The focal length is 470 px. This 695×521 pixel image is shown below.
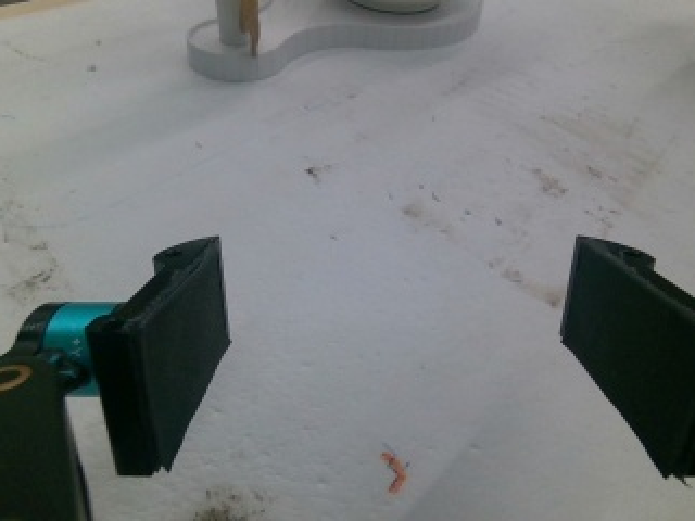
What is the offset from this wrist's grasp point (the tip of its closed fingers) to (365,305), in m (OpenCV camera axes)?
(-0.004, 0.009, 0.060)

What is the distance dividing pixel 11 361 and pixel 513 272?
6.61 inches

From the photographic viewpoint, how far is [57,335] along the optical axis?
7.9cm

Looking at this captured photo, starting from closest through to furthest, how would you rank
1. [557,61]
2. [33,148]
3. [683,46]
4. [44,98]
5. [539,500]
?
[539,500] < [33,148] < [44,98] < [557,61] < [683,46]

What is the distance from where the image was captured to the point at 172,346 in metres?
0.079

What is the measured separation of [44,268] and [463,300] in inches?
6.09

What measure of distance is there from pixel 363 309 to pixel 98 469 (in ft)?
0.307

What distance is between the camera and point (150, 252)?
18.1 cm

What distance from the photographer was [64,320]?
0.081 meters

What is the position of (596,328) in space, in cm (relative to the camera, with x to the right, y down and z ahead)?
(5.1, 1.4, 9.6)

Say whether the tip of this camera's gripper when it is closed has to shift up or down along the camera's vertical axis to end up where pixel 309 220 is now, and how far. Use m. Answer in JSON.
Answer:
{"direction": "up", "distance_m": 0.025}

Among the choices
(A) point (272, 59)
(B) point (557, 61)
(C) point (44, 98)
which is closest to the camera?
(C) point (44, 98)

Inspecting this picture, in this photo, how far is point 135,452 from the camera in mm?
74

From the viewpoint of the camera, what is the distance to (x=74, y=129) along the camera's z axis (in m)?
0.232

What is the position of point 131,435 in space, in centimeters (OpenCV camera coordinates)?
(-3.3, 2.7, 7.3)

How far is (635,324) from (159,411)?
8.3 centimetres

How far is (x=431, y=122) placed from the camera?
264 mm

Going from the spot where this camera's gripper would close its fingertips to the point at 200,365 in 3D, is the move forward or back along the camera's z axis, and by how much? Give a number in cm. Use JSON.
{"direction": "back", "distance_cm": 2.3}

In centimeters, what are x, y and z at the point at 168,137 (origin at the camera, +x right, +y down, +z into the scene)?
(-8.8, -6.0, 23.3)

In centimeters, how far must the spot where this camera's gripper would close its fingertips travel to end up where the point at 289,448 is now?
5.8

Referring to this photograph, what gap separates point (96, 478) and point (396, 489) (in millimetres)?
80

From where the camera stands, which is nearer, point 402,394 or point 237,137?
point 402,394

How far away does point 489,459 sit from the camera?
13.8cm

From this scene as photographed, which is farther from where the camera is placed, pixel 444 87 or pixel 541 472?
pixel 444 87

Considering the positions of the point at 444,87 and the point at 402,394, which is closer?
the point at 402,394

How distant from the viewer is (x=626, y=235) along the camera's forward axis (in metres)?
0.212

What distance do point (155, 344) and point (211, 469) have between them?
71 millimetres
